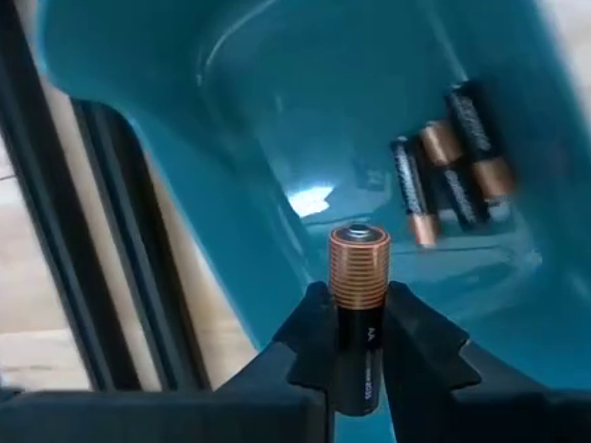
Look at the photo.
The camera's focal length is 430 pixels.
* **depth order the surface at (x=174, y=38) vs the surface at (x=279, y=232) - farther:** The surface at (x=279, y=232)
* **estimated 3D distance, the surface at (x=279, y=232) to the surface at (x=380, y=20):** 11 cm
* **the surface at (x=380, y=20) depth:** 18 cm
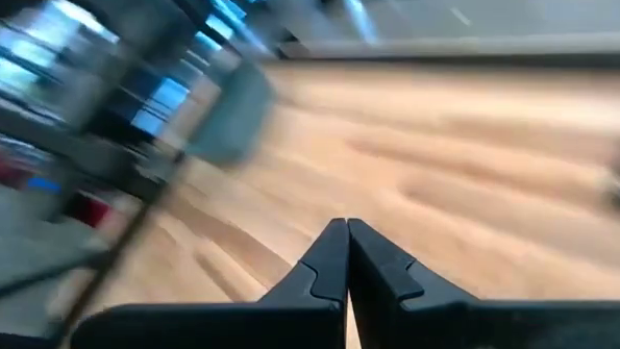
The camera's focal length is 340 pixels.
* **depth order the surface at (x=567, y=64) vs the surface at (x=277, y=102) - farther:** The surface at (x=277, y=102)
* **estimated 3D distance, the surface at (x=313, y=168) to the surface at (x=218, y=156):** 19 cm
* **the surface at (x=313, y=168) depth:** 50 cm
